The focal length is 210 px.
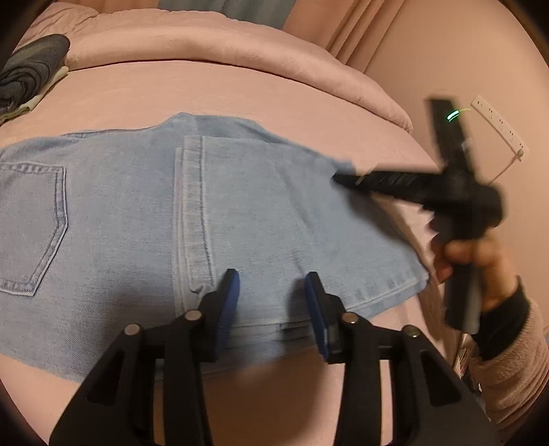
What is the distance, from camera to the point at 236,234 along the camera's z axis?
132 millimetres

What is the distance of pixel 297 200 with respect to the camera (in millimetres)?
168

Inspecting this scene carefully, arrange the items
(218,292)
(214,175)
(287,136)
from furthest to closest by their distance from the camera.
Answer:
(287,136), (214,175), (218,292)

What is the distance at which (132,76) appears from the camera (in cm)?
21.8

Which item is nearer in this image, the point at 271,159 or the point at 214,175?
the point at 214,175

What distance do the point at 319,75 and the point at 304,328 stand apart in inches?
22.74

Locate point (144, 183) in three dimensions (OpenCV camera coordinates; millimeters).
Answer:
(-93, -31, 128)

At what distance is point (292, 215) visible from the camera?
0.515ft

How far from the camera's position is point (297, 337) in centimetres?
11.0

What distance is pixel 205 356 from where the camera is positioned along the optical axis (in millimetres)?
60

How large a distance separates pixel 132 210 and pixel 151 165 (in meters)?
0.043

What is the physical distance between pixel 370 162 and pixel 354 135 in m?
0.084

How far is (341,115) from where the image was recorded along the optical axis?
1.284 ft

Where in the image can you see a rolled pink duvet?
(223, 45)

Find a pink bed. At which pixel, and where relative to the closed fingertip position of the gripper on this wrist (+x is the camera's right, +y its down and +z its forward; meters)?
(240, 103), offset (-0.047, -0.204, 0.121)

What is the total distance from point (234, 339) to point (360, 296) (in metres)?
0.092

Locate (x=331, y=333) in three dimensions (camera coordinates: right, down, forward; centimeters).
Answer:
(2.1, 3.9, 6.9)

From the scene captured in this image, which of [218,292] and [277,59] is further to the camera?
[277,59]

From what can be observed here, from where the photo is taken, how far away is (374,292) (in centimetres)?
14.3

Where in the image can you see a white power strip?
(498, 124)
